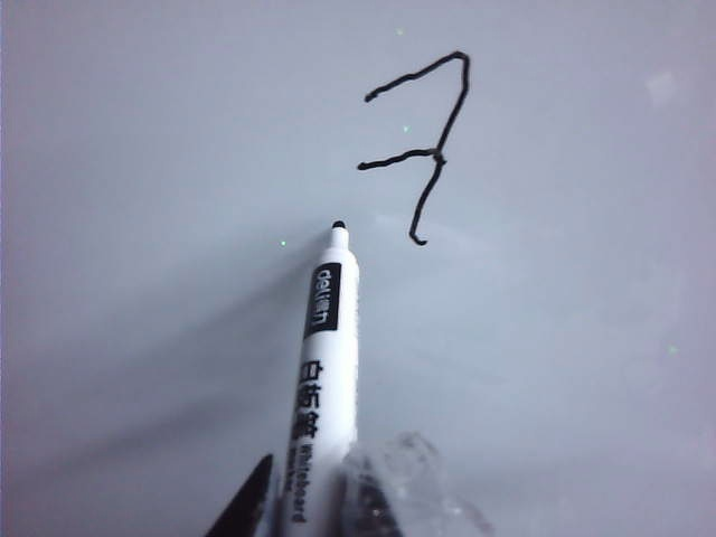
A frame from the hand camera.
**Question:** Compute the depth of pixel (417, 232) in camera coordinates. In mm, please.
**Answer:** Close to 171 millimetres.

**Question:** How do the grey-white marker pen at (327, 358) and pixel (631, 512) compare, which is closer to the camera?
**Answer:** That would be the grey-white marker pen at (327, 358).

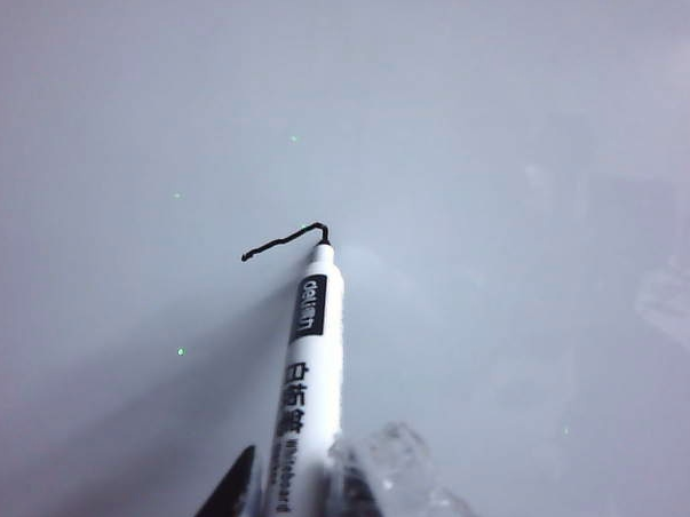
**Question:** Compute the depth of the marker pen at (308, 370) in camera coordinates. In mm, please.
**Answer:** Close to 122 millimetres.

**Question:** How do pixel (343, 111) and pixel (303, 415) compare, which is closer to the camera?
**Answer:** That would be pixel (303, 415).

